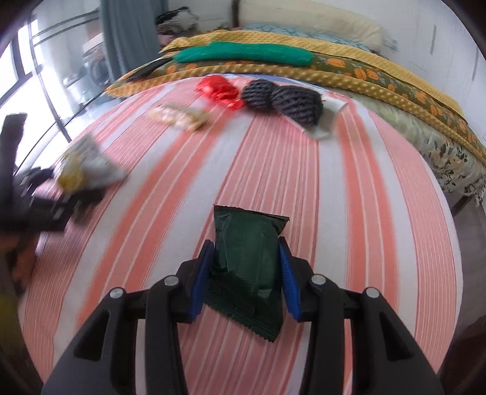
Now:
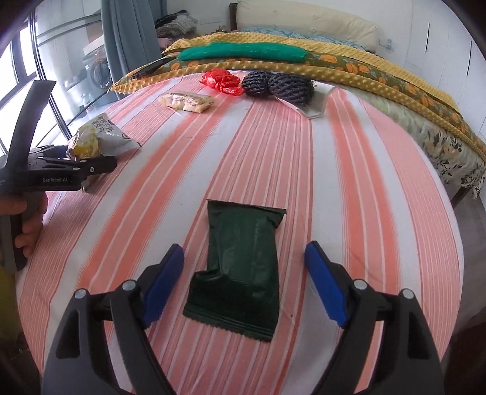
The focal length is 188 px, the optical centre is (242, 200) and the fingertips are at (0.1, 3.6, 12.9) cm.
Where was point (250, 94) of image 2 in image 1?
[250, 108]
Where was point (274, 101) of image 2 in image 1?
[277, 117]
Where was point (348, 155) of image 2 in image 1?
[356, 177]
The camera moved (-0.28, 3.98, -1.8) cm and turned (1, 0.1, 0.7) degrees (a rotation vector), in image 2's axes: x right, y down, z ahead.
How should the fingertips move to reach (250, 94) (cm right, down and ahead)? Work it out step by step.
In image 1: (250, 108)
Lens distortion: too large to triangulate
Depth by eye ≈ 25.5 cm
Right of the camera ≈ 1.2 cm
Down from the camera ≈ -16.3 cm
Offset = (right, down, depth) − fingertips = (1.2, -16.3, 25.5) − (0.1, 3.6, 12.9) = (1.1, -19.9, 12.6) cm
Between the fingers? no
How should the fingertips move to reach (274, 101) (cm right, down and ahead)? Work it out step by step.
In image 1: (277, 117)
Lens distortion: too large to triangulate
Depth by eye ≈ 25.4 cm
Right of the camera ≈ 5.0 cm
Down from the camera ≈ -15.1 cm
Offset = (right, down, depth) − fingertips = (5.0, -15.1, 25.4) − (0.1, 3.6, 12.9) = (4.9, -18.7, 12.5) cm
Between the fingers? no
